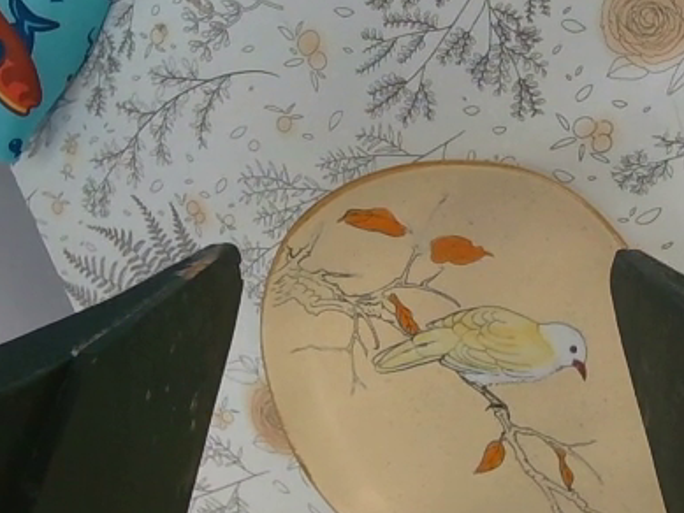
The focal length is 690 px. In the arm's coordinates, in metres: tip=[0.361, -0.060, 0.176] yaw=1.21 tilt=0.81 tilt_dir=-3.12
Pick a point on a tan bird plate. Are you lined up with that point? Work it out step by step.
Tan bird plate: pixel (447, 369)
Where the gripper would land if lowered vertically: (551, 180)
Offset right in the picture ≈ -0.051 m
Offset up in the picture ≈ -0.095 m
Picture right, in the arm's axes = (cos(yaw), sin(yaw)) = (cos(1.21), sin(1.21)) = (0.353, 0.936)
Picture up, in the arm's axes = (-sin(yaw), cos(yaw)) = (-0.936, 0.353)
Move = offset right * picture right + offset up * picture up = -0.051 * (0.353, 0.936) + (-0.095) * (-0.936, 0.353) = (0.071, -0.081) m
Target = tip + move = (0.361, -0.060) + (0.071, -0.081) = (0.432, -0.141) m
Length of the move = sqrt(0.071^2 + (-0.081)^2) = 0.108 m
Lined up (within 0.02 m)? 0.108 >= 0.02, so no
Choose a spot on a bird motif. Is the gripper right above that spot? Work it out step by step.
Bird motif: pixel (493, 346)
Where the gripper would land if lowered vertically: (551, 180)
Offset right in the picture ≈ -0.029 m
Offset up in the picture ≈ -0.080 m
Picture right, in the arm's axes = (cos(yaw), sin(yaw)) = (cos(1.21), sin(1.21)) = (0.353, 0.936)
Picture up, in the arm's axes = (-sin(yaw), cos(yaw)) = (-0.936, 0.353)
Move = offset right * picture right + offset up * picture up = -0.029 * (0.353, 0.936) + (-0.080) * (-0.936, 0.353) = (0.065, -0.055) m
Target = tip + move = (0.361, -0.060) + (0.065, -0.055) = (0.426, -0.115) m
Length of the move = sqrt(0.065^2 + (-0.055)^2) = 0.085 m
Lined up (within 0.02 m)? 0.085 >= 0.02, so no
